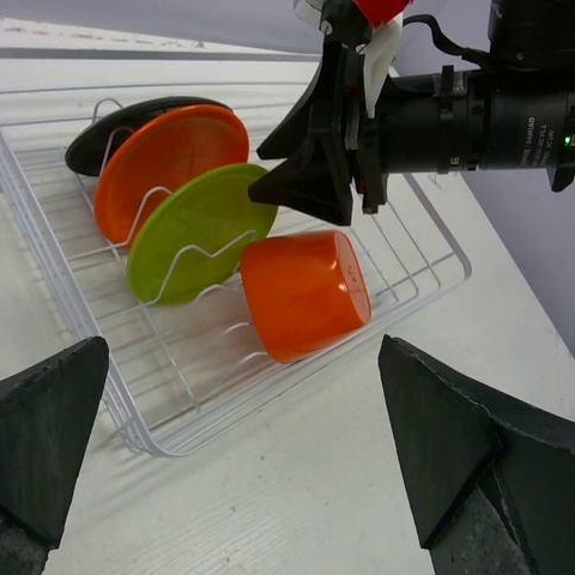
If the gripper must move toward the orange cup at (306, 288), should it shift right or left in this view? -> Right
In the camera image, which side of the orange cup, right or left, is the one farther from the gripper? -> Right
Would the black plate at (84, 156) be left of centre in a horizontally flipped copy of this image? -> No
